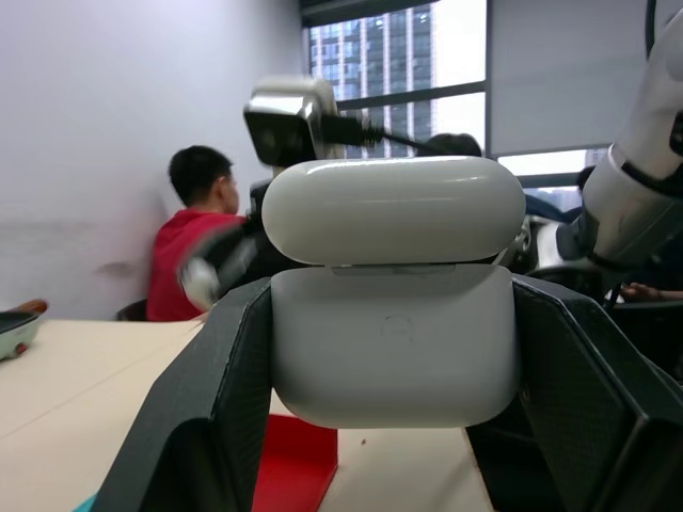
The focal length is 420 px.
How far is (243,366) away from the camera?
0.069 meters

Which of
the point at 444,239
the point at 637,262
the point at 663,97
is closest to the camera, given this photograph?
the point at 444,239

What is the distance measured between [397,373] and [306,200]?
37 mm

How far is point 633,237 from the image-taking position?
283mm

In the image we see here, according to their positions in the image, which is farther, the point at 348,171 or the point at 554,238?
the point at 554,238

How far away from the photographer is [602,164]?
11.34 inches

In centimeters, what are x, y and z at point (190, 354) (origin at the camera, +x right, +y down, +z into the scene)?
(-2.4, 1.5, 6.8)

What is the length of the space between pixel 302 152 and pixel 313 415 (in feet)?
0.522

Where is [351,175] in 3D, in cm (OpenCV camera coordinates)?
(0.2, -1.6, 7.8)

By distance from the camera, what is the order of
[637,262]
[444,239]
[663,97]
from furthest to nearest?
[637,262] > [663,97] > [444,239]

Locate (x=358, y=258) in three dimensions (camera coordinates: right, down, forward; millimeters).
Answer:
(4, 0, 83)

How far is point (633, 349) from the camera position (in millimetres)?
64

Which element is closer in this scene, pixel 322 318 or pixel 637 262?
pixel 322 318

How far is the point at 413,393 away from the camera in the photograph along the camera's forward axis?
0.080 metres

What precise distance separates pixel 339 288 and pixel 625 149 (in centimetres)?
26.1

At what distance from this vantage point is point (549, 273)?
0.333 m

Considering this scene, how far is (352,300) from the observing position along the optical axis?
86mm

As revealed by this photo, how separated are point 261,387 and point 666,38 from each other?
27.5 cm

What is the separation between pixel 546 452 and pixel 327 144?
7.28 inches

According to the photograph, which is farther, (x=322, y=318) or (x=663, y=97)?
(x=663, y=97)

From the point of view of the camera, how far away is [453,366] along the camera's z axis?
0.079 metres

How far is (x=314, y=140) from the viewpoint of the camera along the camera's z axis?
0.213 m
